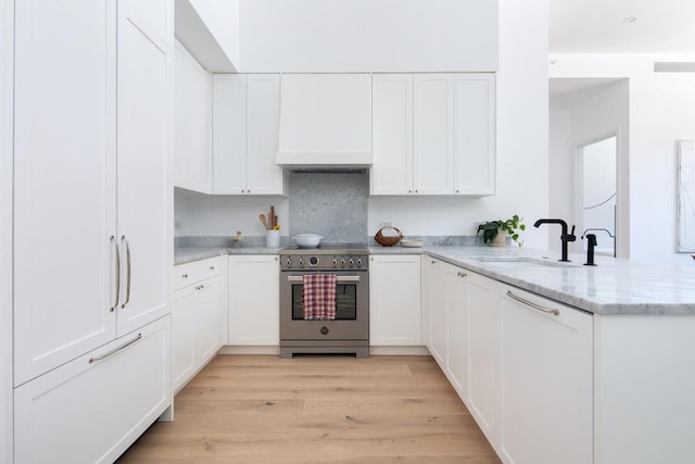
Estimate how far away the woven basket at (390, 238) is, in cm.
337.5
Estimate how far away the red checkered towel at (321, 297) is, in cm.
292.4
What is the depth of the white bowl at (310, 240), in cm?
324.6
